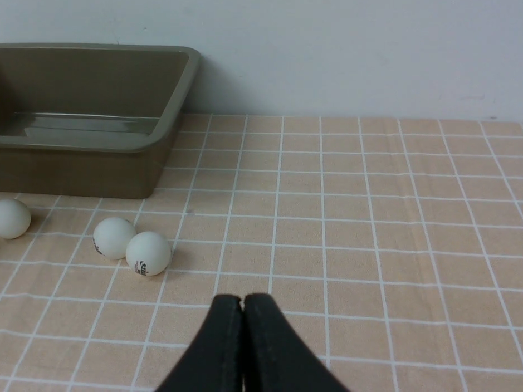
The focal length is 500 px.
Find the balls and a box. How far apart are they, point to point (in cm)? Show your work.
Balls: pixel (148, 253), depth ≈ 44.2 cm
Box: pixel (42, 141), depth ≈ 48.7 cm
Difference across the image ≈ 15.0 cm
Depth difference = 48.7 - 44.2 = 4.5 cm
Straight-line distance = sqrt(difference across the image^2 + depth difference^2) = sqrt(15.0^2 + 4.5^2) = 15.7 cm
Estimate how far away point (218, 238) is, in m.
0.50
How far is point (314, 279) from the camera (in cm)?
44.9
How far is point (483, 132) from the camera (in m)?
0.60
